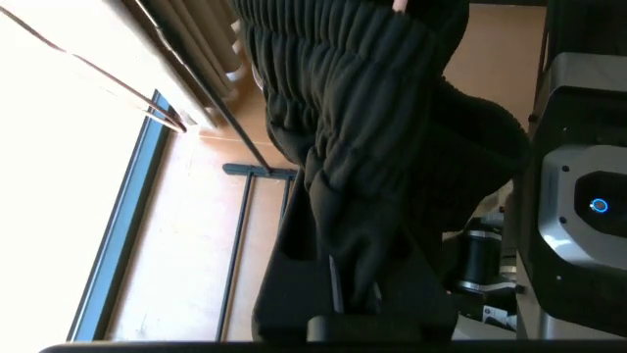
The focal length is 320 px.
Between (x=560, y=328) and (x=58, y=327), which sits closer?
(x=560, y=328)

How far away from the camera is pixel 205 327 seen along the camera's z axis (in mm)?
1169

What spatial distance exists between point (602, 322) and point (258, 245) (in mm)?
1047

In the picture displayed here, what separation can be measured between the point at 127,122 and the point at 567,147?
1.55 metres

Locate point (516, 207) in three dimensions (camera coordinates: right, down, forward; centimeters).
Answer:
(26.7, 3.8, 40.6)

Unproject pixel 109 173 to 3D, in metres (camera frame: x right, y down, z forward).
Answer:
(-0.864, -0.020, 1.370)

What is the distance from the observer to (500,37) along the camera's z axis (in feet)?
4.42

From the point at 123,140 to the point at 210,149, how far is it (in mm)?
392

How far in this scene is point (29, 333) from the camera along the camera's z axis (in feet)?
3.72

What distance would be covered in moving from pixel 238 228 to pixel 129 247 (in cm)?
46.7

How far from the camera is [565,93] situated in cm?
39.9

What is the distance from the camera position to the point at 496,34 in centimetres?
135.5

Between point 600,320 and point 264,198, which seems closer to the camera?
point 600,320

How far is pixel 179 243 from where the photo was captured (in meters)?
1.29

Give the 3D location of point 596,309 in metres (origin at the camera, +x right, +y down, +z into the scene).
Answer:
(0.309, 0.142, 0.339)

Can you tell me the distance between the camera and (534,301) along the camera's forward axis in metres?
0.34

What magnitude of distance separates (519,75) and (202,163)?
1372 millimetres

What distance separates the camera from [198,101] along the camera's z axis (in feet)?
4.06

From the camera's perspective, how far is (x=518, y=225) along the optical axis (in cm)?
39.4

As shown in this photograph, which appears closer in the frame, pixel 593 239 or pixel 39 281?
pixel 593 239

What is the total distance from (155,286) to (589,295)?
131.8cm
